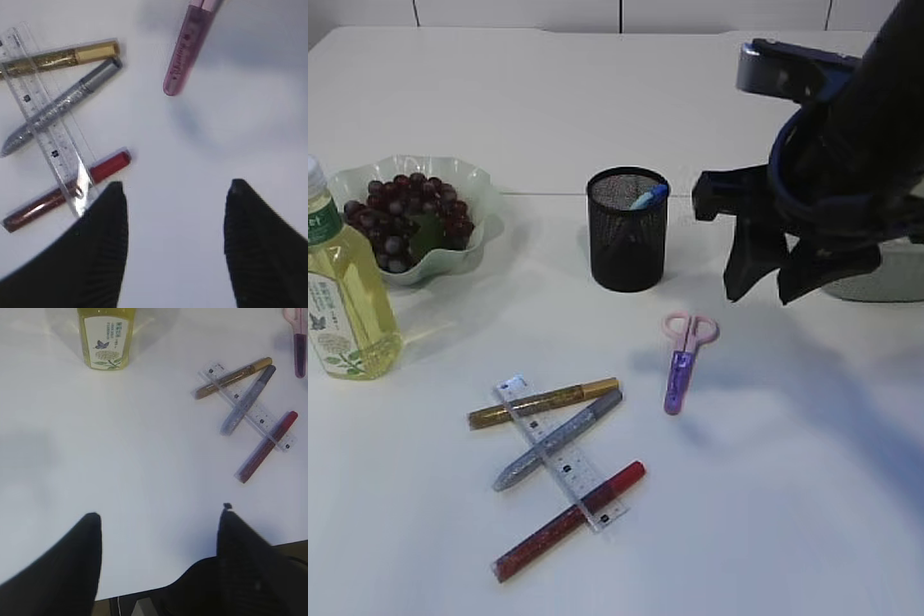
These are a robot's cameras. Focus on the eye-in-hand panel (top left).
Is the gap between the fingertips and the scissors near (206, 15) smaller than 100mm?
1: No
2: Yes

1

